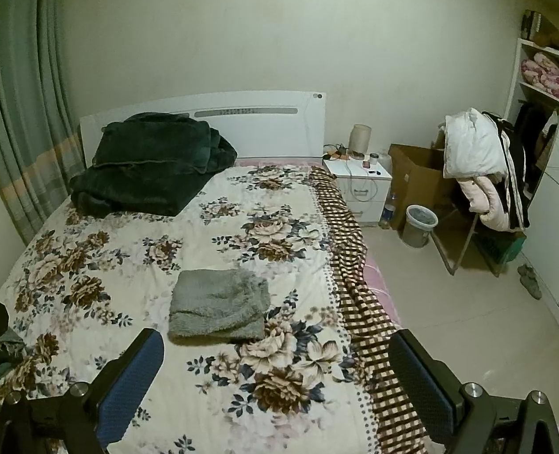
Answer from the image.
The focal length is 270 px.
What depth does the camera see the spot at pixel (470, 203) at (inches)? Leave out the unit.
52.9
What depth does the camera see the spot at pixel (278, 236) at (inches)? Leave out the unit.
45.0
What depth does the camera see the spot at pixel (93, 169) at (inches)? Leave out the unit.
47.9
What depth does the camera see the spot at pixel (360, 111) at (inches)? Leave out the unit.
70.6
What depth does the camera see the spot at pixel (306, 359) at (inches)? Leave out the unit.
27.5
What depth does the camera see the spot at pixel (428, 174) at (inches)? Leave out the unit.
65.8
